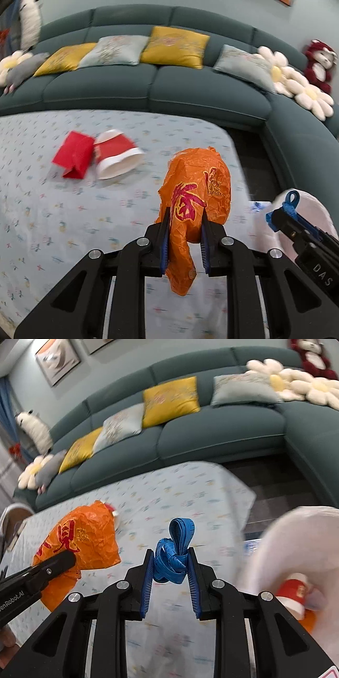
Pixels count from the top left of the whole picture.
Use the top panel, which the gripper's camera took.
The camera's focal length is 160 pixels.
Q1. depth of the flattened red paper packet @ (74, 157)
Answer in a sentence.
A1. The depth of the flattened red paper packet @ (74, 157) is 25.8 cm.

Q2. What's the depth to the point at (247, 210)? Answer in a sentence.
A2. The point at (247, 210) lies at roughly 26.4 cm from the camera.

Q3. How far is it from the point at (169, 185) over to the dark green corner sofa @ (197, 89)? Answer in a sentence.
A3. The dark green corner sofa @ (197, 89) lies at a distance from the point at (169, 185) of about 75.9 cm.

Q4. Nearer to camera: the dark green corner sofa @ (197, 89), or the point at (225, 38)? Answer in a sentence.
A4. Comparing how far the dark green corner sofa @ (197, 89) and the point at (225, 38) are from the camera, the nearer is the dark green corner sofa @ (197, 89).

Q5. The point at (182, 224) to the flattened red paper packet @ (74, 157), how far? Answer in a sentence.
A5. The straight-line distance between the point at (182, 224) and the flattened red paper packet @ (74, 157) is 25.4 cm.

